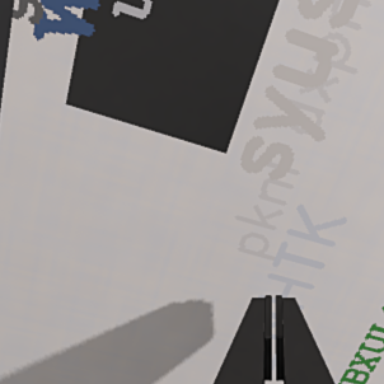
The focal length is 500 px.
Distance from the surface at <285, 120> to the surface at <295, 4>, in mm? About 30 millimeters.
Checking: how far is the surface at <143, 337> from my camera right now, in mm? About 176 millimeters.
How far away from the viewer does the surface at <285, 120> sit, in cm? About 13.3 centimeters.
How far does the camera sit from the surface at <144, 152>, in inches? About 5.6 inches.
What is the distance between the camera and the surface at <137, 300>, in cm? About 16.9 centimeters.
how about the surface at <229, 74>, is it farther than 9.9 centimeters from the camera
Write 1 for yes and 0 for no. 1
